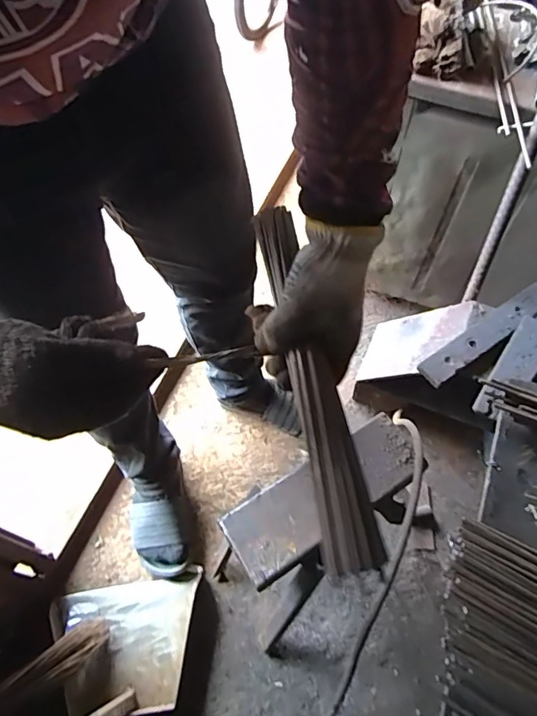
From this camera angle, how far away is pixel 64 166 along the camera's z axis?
51.2 centimetres

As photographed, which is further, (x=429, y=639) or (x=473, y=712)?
(x=429, y=639)

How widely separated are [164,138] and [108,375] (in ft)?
1.15

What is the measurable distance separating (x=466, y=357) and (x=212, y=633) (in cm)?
62.1

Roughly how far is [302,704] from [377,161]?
31.51 inches

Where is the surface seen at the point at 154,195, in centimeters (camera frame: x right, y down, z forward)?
(-13.8, -19.6, 57.3)

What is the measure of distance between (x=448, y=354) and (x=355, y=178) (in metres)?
0.49

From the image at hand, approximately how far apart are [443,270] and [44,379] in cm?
84.7

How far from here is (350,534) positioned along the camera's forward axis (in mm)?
335

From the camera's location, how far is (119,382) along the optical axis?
12.89 inches

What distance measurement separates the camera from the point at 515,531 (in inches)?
19.58

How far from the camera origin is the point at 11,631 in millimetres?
772

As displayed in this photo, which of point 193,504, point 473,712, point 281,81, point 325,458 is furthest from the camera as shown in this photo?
point 281,81

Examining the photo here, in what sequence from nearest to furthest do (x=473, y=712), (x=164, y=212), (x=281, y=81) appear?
(x=473, y=712) → (x=164, y=212) → (x=281, y=81)

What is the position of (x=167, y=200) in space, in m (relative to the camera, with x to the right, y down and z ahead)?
(-0.124, -0.193, 0.584)

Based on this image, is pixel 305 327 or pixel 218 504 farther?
pixel 218 504

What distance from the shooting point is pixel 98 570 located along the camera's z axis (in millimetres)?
856

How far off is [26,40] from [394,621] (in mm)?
900

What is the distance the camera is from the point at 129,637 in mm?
788

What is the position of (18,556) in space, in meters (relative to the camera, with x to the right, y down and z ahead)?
(-0.384, 0.305, 0.730)

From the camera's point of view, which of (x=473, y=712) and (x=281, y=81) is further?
(x=281, y=81)

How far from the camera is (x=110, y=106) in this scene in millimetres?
519

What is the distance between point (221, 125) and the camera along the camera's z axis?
566mm
